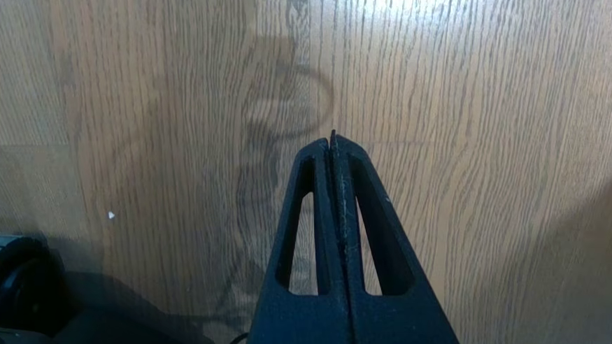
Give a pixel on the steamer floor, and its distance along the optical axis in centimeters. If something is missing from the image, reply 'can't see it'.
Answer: can't see it
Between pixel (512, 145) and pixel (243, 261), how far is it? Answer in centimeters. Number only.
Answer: 31.7
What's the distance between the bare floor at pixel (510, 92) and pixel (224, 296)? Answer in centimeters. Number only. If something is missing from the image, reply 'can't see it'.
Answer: 38.6
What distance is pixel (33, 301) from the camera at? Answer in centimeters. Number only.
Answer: 45.9
